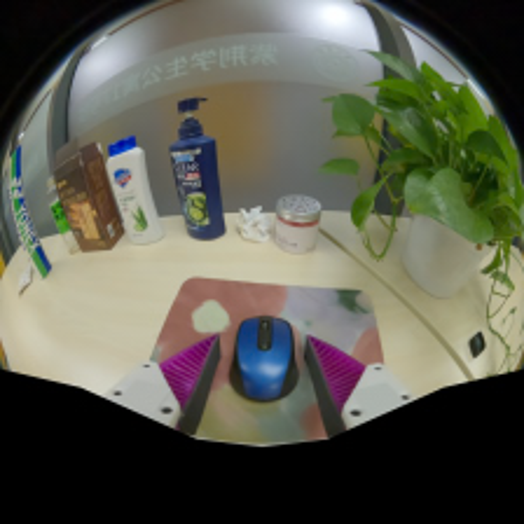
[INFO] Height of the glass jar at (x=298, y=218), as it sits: 7.0 centimeters
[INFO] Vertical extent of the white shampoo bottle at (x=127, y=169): 19.0 centimeters
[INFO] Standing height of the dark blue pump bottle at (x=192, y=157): 22.8 centimeters
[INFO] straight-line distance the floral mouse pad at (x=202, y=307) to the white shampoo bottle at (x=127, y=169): 24.8 centimeters
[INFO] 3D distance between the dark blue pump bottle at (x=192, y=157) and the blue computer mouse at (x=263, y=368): 27.0 centimeters
